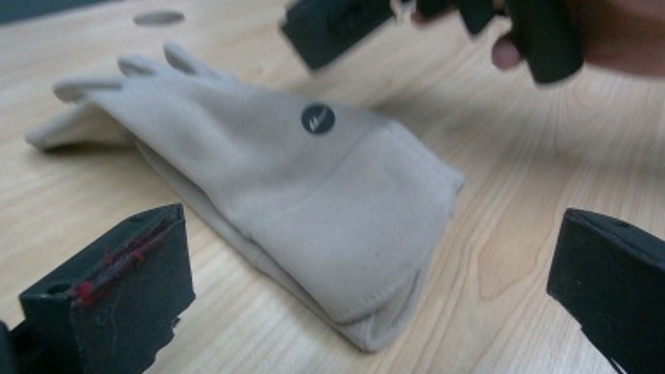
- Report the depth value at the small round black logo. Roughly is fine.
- around 17 cm
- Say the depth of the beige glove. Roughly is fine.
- around 17 cm
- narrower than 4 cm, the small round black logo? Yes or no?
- yes
